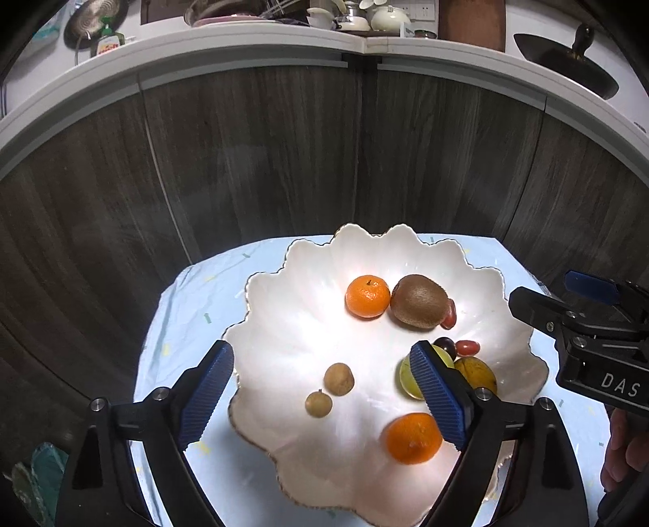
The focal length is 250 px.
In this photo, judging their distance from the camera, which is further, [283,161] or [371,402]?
[283,161]

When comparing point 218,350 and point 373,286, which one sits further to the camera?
point 373,286

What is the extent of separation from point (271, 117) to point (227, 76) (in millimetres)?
113

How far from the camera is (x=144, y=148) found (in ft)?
0.80

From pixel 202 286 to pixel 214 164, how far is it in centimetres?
19.4

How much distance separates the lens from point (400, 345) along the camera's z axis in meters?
0.24

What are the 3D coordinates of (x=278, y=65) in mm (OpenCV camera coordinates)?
(-69, -346, 298)

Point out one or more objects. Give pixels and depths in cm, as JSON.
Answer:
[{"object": "white scalloped bowl", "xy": [283, 324], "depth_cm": 23.0}, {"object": "kiwi", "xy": [420, 301], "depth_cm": 22.2}]

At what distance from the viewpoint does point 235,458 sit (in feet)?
0.53

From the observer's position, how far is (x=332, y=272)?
0.875 feet

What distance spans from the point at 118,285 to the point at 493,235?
68.1 cm

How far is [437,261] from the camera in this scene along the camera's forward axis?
264 mm

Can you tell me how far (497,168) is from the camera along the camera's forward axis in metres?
0.33

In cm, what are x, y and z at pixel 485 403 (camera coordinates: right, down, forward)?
(5.6, 4.3, 6.2)

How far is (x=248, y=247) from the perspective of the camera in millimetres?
356

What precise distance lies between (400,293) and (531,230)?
1.112 feet

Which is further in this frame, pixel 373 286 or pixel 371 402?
pixel 373 286

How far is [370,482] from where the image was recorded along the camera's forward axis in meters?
0.14
